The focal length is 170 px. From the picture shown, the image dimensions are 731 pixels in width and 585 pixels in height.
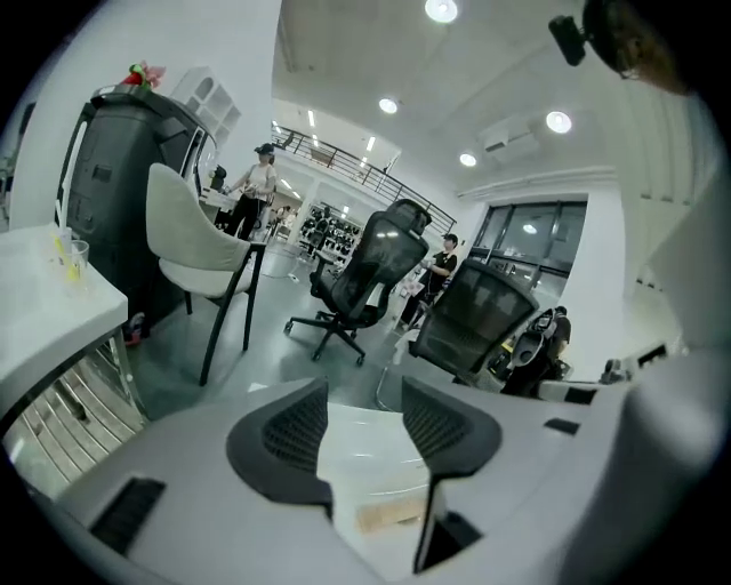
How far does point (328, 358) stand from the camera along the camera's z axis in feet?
3.897

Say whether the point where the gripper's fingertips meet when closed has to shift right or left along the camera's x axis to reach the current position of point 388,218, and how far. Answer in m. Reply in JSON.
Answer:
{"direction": "right", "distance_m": 0.130}

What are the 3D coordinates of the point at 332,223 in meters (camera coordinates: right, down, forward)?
(-1.025, -2.367, 5.562)

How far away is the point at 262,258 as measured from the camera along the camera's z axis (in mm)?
655

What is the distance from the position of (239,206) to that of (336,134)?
5.267m

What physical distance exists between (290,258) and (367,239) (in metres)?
3.272

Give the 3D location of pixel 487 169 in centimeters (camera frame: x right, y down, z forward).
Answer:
(406.6, -405.8, 421.1)

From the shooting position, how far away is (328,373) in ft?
3.425

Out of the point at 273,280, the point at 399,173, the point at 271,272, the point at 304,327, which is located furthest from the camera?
the point at 399,173

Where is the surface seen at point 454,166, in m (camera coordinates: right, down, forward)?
(3.201, -4.480, 4.857)

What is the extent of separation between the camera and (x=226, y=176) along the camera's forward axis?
1.996 meters

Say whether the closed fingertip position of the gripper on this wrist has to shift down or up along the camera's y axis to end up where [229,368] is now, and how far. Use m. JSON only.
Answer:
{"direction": "down", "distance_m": 0.325}

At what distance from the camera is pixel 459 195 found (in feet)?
18.305

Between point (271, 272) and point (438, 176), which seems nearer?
point (271, 272)

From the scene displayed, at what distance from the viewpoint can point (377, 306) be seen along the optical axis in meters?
1.116

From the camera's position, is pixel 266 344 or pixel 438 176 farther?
pixel 438 176

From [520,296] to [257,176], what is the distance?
2.749m

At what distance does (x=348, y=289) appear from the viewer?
3.474ft

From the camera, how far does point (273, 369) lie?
2.808 ft

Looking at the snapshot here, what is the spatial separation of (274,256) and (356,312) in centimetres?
290.6

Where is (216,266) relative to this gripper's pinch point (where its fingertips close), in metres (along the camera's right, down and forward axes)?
(-0.482, -0.138, 0.345)

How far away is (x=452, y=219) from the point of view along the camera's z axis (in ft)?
19.212

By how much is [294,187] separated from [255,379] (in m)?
6.371

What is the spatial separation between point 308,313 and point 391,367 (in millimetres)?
944

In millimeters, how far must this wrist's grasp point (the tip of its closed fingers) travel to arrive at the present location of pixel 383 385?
1206

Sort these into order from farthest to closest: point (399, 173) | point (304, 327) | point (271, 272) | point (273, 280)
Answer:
point (399, 173) > point (271, 272) > point (273, 280) > point (304, 327)
